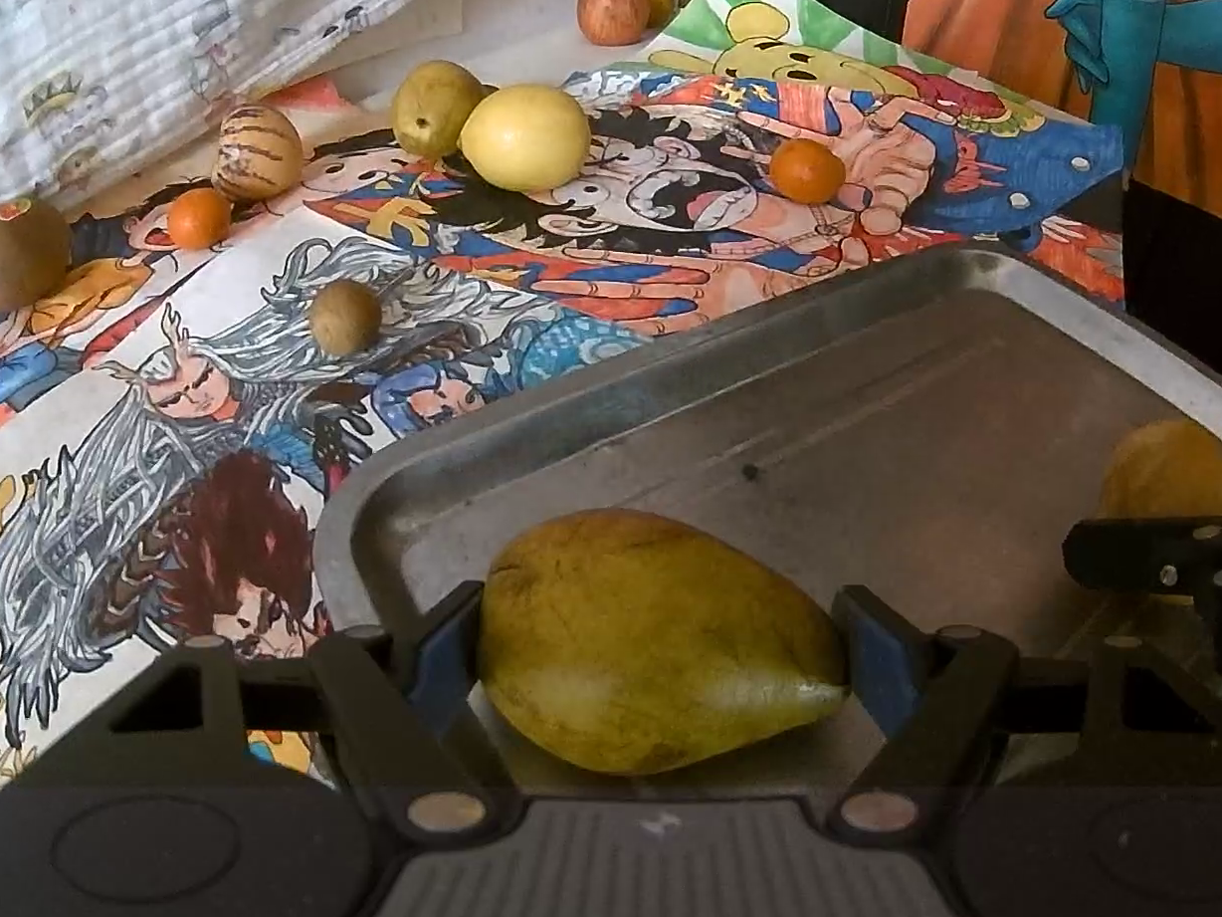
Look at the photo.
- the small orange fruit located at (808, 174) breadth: 3.7cm
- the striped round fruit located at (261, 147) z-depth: 32.0cm
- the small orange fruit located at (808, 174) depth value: 34.5cm
